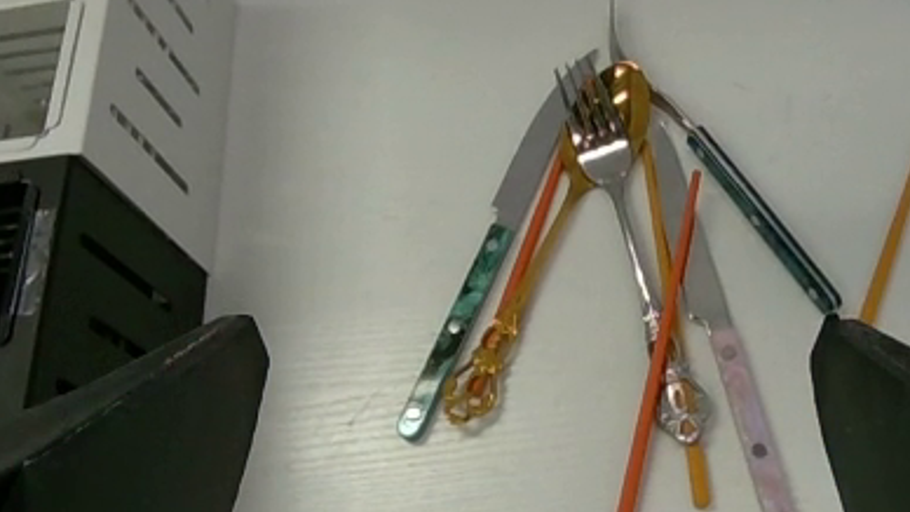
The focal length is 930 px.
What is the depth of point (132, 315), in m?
0.402
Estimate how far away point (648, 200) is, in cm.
47.0
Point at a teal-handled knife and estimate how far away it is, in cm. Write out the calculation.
Position in the image: (526, 170)
Endpoints: (403, 439), (560, 97)
Size in the image = √((560 − 403)² + (439 − 97)²) = 376 px
Real size ≈ 19.7 cm
Distance = focal length × real size ÷ size in the image = 930 × 19.7 ÷ 376 = 48.7 cm
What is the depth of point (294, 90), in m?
0.534
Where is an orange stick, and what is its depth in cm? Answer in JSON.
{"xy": [688, 221], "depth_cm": 45.5}
